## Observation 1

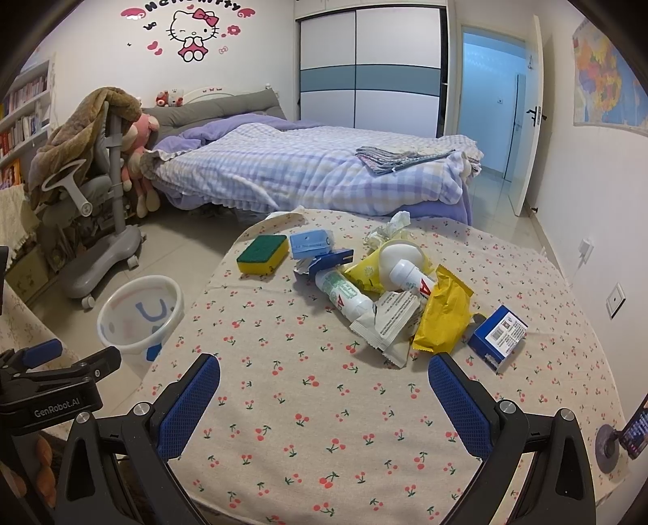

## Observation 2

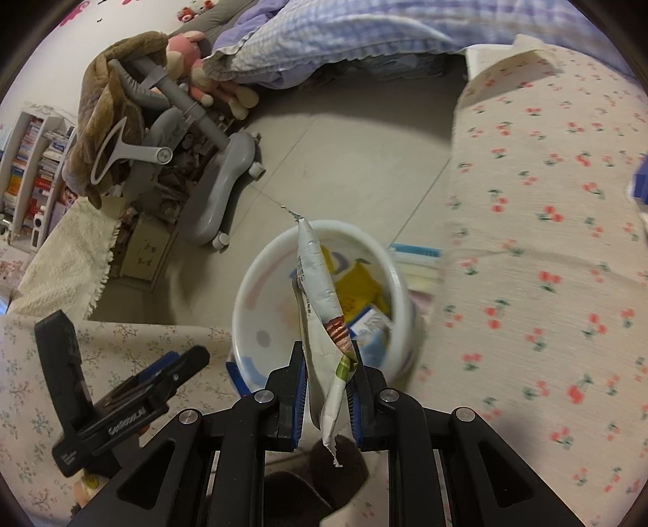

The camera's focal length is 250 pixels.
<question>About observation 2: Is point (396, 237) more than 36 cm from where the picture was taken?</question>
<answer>Yes.</answer>
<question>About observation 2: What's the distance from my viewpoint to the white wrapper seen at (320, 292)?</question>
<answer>The camera is separated from the white wrapper seen at (320, 292) by 10.2 cm.</answer>
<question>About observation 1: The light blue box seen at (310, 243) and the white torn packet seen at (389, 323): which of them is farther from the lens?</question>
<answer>When the light blue box seen at (310, 243) and the white torn packet seen at (389, 323) are compared by camera distance, the farther is the light blue box.</answer>
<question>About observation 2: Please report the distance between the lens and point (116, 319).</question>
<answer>The camera sees point (116, 319) at a depth of 107.3 cm.</answer>
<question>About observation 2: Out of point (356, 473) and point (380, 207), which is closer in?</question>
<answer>Point (356, 473) and point (380, 207) differ in depth, and the closer of them is point (356, 473).</answer>
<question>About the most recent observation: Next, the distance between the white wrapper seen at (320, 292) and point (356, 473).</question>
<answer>In the real scene, the white wrapper seen at (320, 292) and point (356, 473) are separated by 45.1 cm, point to point.</answer>
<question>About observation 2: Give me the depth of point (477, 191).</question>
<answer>Measured from the camera, point (477, 191) is 14.7 cm away.</answer>
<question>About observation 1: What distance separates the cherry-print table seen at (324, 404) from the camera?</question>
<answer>The camera is separated from the cherry-print table seen at (324, 404) by 22.9 cm.</answer>
